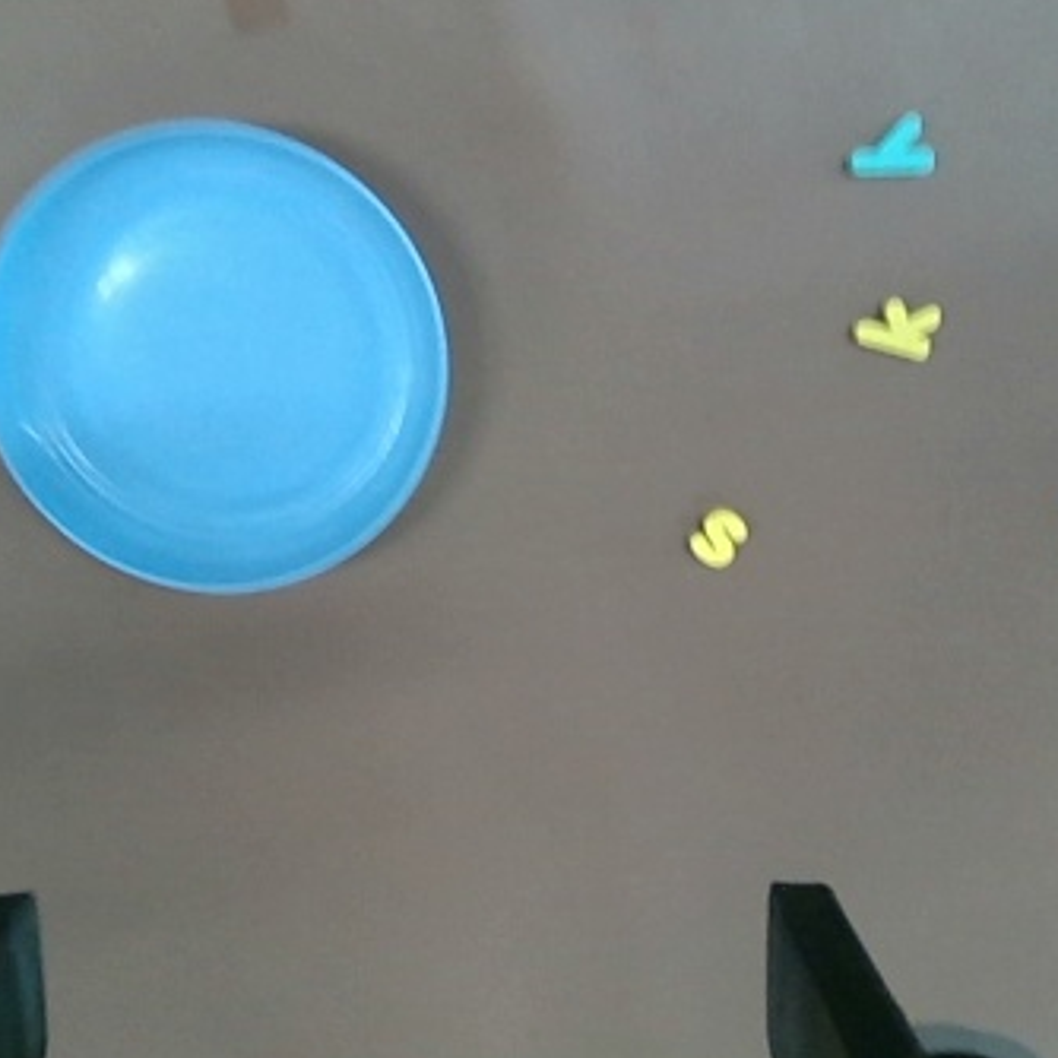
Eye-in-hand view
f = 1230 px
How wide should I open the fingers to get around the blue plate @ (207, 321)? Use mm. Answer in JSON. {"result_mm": 199}
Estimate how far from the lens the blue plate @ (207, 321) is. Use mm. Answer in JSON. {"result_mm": 527}
